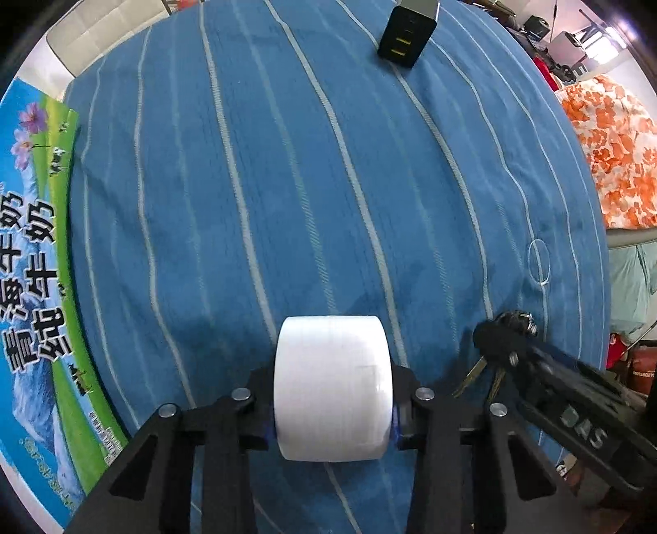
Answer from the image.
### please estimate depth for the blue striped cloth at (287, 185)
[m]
0.147 meters

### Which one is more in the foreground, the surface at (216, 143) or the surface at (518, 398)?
the surface at (518, 398)

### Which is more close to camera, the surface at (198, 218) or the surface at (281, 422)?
the surface at (281, 422)

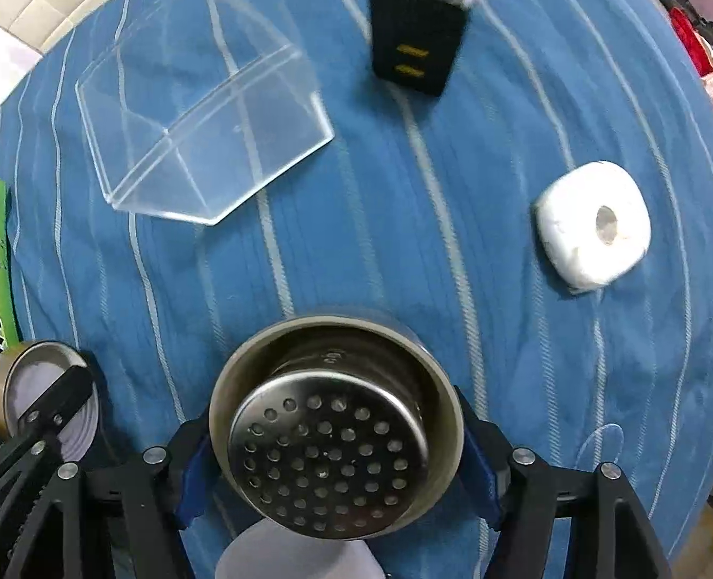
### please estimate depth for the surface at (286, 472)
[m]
0.072 meters

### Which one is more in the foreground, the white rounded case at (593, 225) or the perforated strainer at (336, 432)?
the perforated strainer

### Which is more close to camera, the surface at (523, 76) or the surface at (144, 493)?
the surface at (144, 493)

